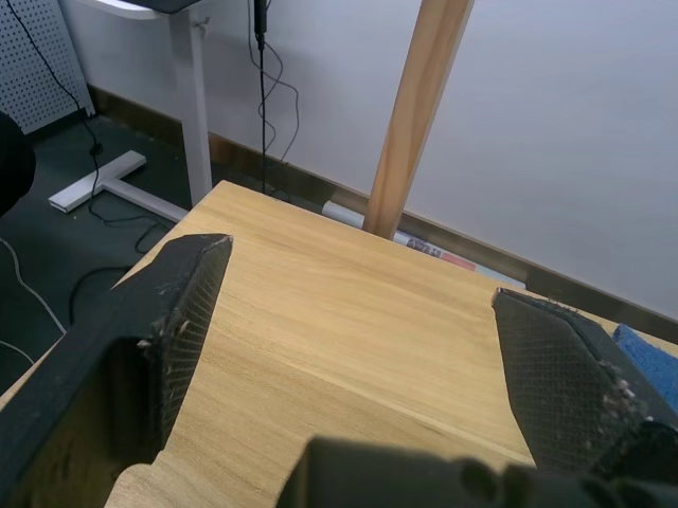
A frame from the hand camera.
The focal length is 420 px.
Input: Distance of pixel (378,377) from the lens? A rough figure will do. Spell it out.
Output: Twenty centimetres
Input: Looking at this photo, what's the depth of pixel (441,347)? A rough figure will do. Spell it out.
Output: Twenty-one centimetres
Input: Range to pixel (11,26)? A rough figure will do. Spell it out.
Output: One hundred six centimetres
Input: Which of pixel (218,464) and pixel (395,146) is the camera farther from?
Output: Pixel (395,146)
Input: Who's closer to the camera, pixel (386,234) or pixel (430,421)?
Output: Pixel (430,421)
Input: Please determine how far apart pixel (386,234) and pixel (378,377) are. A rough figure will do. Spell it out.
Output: Eleven centimetres
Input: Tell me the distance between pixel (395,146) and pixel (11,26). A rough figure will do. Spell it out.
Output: One hundred thirty-one centimetres
